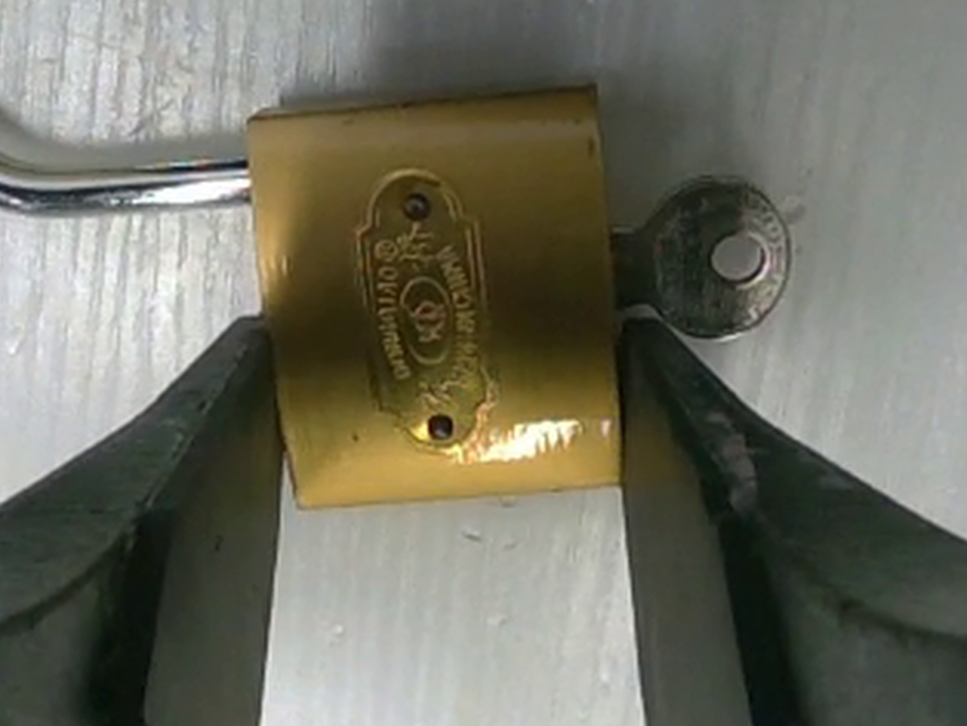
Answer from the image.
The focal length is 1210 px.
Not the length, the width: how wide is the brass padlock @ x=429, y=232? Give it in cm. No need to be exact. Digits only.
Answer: 4
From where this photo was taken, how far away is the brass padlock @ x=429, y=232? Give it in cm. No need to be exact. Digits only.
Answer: 13
